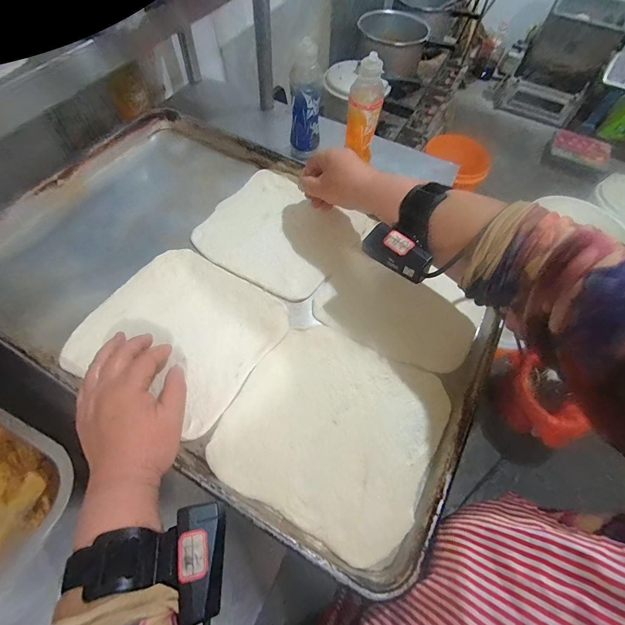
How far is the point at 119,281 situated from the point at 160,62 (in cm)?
78.0

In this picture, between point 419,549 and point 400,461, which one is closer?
point 419,549

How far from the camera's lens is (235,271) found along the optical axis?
409mm

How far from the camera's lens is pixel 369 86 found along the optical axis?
0.635 metres

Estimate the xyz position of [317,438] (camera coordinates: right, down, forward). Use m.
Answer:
(0.005, 0.125, 0.328)

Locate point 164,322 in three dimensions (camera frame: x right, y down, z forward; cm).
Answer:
(-17.0, 1.1, 37.9)

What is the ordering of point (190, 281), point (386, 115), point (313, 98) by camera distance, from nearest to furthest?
1. point (190, 281)
2. point (313, 98)
3. point (386, 115)

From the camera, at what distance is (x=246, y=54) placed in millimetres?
1075

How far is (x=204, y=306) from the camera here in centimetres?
38.7

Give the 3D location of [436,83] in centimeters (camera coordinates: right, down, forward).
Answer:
(70.5, -129.5, 186.6)

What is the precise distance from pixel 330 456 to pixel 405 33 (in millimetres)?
1918

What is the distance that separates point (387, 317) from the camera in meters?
0.384

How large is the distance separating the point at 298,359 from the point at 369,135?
0.560 meters

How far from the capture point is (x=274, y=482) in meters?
0.306

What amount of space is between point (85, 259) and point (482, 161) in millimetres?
1655

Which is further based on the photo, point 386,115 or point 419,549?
point 386,115

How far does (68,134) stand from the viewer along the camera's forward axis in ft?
2.487

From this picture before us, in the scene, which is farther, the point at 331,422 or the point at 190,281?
the point at 190,281

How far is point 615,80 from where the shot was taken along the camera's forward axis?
1843mm

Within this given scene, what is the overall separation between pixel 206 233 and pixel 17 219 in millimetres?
244

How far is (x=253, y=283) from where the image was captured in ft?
1.322

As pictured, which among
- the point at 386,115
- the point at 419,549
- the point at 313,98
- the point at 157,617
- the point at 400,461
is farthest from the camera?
the point at 386,115

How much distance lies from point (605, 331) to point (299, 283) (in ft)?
0.939
